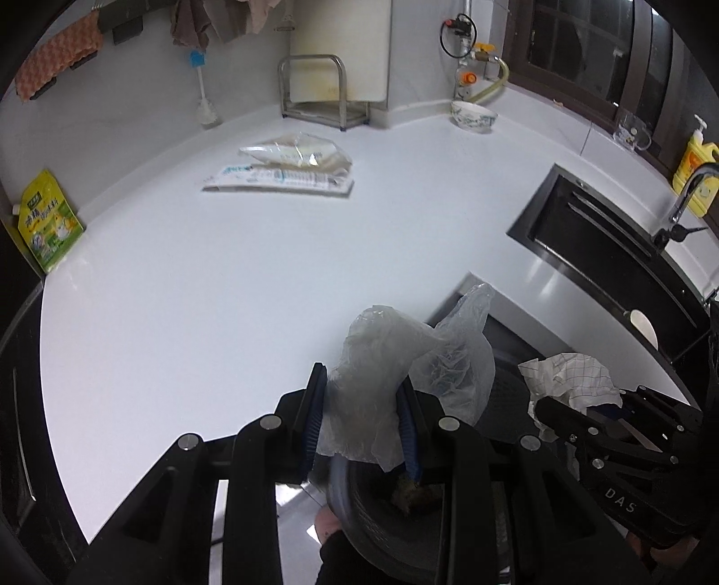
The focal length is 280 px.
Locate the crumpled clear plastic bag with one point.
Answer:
(404, 369)

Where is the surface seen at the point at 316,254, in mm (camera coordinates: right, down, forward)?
(-44, -48, 270)

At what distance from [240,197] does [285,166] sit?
0.076 metres

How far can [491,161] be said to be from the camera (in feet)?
1.426

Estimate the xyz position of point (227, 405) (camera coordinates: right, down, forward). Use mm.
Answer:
(-99, 77, 179)

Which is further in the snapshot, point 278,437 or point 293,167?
point 293,167

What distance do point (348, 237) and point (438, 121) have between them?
20.34 inches

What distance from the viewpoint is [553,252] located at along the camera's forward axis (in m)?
0.292

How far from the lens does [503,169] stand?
0.417 m

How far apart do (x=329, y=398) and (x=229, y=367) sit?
128 mm

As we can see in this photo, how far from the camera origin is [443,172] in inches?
15.21

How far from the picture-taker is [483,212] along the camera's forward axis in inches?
12.80

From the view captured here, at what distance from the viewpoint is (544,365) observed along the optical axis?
143mm

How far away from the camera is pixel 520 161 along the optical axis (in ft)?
1.501

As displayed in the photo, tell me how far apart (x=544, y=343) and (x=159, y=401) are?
1.192 feet

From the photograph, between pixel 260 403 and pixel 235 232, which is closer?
pixel 260 403

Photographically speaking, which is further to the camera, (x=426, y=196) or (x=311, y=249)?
(x=426, y=196)

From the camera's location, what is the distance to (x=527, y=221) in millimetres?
323
